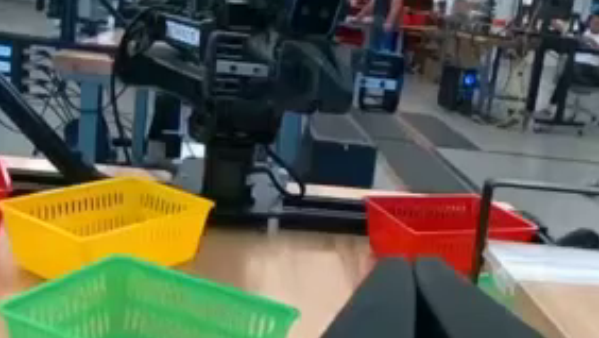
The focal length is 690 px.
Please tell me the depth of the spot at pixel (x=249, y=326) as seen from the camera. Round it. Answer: It's 47 cm away.
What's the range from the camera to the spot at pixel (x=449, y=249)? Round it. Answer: Somewhere near 66 cm.
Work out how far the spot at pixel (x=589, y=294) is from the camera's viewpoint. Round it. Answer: Close to 29 cm.
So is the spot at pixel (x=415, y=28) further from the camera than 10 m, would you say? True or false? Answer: False.
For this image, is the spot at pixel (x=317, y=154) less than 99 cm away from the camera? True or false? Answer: False.
